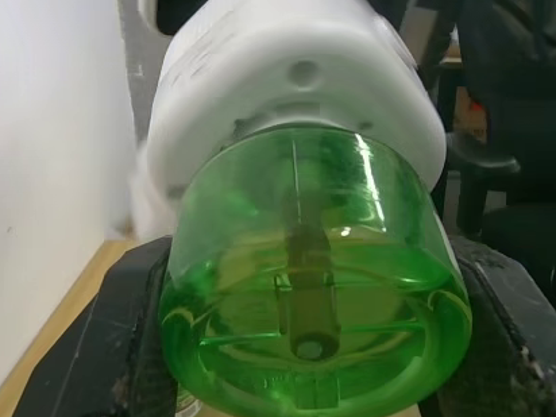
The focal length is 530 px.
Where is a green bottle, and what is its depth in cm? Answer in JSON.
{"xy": [316, 312], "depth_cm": 6.8}
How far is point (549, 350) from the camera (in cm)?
6.2
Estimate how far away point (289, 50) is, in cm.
8.4
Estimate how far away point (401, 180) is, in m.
0.077
